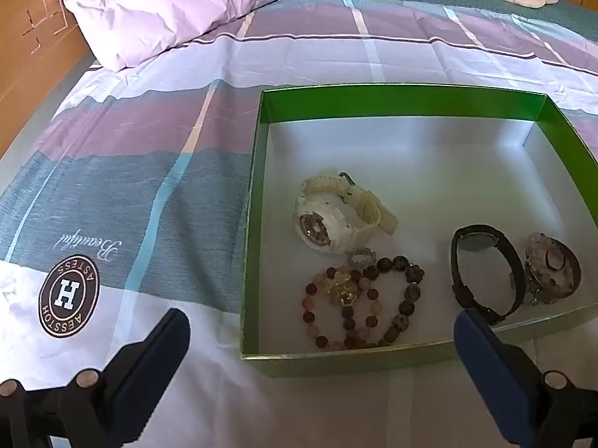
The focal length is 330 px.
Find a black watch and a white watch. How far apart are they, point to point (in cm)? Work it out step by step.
Black watch: pixel (478, 237), depth ≈ 22.4 cm
White watch: pixel (321, 224), depth ≈ 22.4 cm
Offset in the image plane ≈ 11.7 cm
Depth offset = 22.4 - 22.4 = 0.0 cm
Total distance = sqrt(offset in the image plane^2 + depth offset^2) = sqrt(11.7^2 + 0.0^2) = 11.7 cm
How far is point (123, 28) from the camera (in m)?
0.40
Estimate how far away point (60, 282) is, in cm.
23.2
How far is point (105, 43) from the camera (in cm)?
39.8
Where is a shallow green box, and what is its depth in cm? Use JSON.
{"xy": [434, 102], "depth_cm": 26.3}
